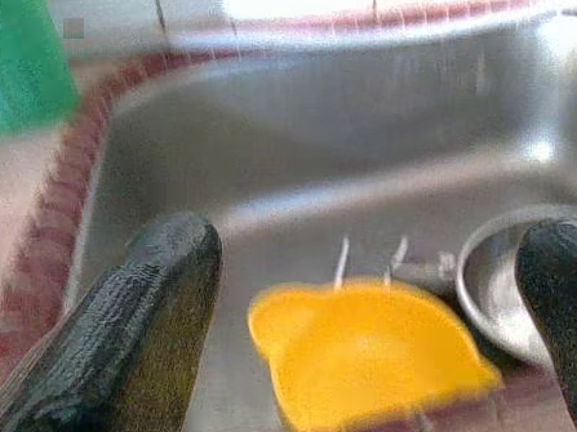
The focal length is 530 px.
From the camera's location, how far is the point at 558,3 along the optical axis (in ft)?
1.314

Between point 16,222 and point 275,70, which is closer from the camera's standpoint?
point 16,222

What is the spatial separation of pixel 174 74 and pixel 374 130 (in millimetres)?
173

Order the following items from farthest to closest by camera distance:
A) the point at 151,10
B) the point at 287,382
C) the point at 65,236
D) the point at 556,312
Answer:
the point at 151,10, the point at 287,382, the point at 65,236, the point at 556,312

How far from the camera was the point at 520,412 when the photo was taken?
0.408 feet

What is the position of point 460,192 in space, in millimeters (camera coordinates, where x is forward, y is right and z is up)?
(463, 158, 21)

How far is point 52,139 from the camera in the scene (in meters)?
0.286

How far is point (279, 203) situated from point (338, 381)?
199 mm

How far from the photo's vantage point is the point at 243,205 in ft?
1.453

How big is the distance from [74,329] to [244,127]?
0.360m

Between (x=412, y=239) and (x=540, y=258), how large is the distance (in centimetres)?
33.4

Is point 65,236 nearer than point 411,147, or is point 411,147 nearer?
point 65,236

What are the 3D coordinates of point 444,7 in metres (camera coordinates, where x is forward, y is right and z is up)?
(0.427, 0.134, 0.180)

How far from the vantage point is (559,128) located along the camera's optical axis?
0.447 metres

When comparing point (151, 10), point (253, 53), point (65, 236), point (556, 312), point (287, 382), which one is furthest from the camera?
point (151, 10)

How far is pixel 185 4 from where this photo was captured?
0.444 metres

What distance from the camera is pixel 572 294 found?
81mm

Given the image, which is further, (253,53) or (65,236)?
(253,53)

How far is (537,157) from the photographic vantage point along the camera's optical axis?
464 mm

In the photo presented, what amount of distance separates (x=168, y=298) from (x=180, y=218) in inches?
0.97

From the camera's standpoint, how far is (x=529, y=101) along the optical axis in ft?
1.464

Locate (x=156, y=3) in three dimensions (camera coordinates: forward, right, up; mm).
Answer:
(440, -111, 180)

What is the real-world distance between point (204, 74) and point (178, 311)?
13.10 inches
